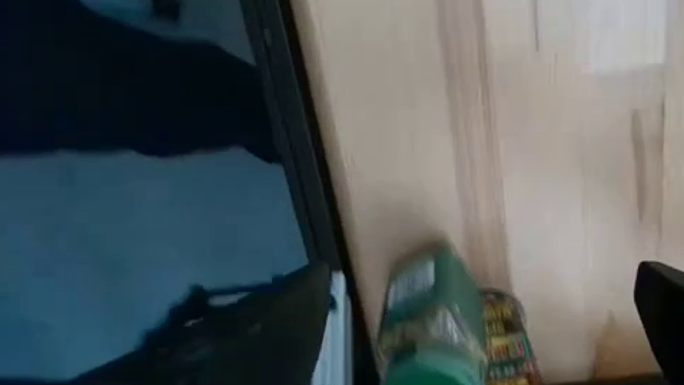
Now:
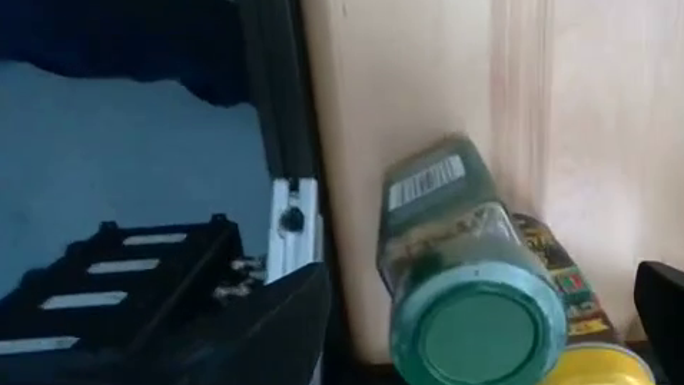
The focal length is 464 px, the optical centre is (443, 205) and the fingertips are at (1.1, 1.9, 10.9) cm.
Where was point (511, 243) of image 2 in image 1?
[453, 340]
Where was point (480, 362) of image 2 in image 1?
out of view
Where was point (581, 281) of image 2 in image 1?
[523, 346]
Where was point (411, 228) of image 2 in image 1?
[397, 323]
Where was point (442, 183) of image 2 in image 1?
[419, 289]
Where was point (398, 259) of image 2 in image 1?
[387, 347]
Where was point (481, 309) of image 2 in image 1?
[432, 384]
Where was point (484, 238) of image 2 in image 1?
[436, 336]
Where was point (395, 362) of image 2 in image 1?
out of view
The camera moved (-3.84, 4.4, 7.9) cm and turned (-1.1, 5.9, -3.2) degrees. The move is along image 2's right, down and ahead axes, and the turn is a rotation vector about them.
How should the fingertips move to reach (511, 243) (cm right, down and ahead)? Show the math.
Match in image 1: (453, 340)
Lens distortion: small
Without the rotation = (453, 340) rotated by (1.1, -5.9, 3.2) degrees = (398, 330)
Parallax in x = 398 - 511 = -113 px
Pixels from centre = 398 - 443 = -45 px
Depth = (focal length * move right - pixels from centre * move ahead) / parallax = (464 * (-3.84) - (-45) * 7.9) / (-113) = (-1781.76 - (-355.5)) / (-113) = -1426.26 / (-113) = 12.6 cm
Right of the camera = (x - centre x) * depth / focal length = (511 - 443) * 12.6 / 464 = 1.8 cm
Down from the camera = (y - centre y) * depth / focal length = (243 - 205) * 12.6 / 464 = 1.0 cm
Offset = (right, down, depth) - fingertips = (1.8, 1.0, 12.6) - (1.1, 1.9, 10.9) = (0.7, -0.9, 1.7) cm
Between the fingers? no
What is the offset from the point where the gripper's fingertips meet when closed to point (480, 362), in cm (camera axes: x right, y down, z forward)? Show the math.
Match in image 1: out of view, so can't triangulate
Estimated depth: about 11.7 cm
Right of the camera = (x - centre x) * depth / focal length = (480 - 443) * 11.7 / 464 = 0.9 cm
Down from the camera = (y - centre y) * depth / focal length = (362 - 205) * 11.7 / 464 = 4.0 cm
Offset = (right, down, depth) - fingertips = (0.9, 4.0, 11.7) - (1.1, 1.9, 10.9) = (-0.2, 2.1, 0.8) cm
Between the fingers? no
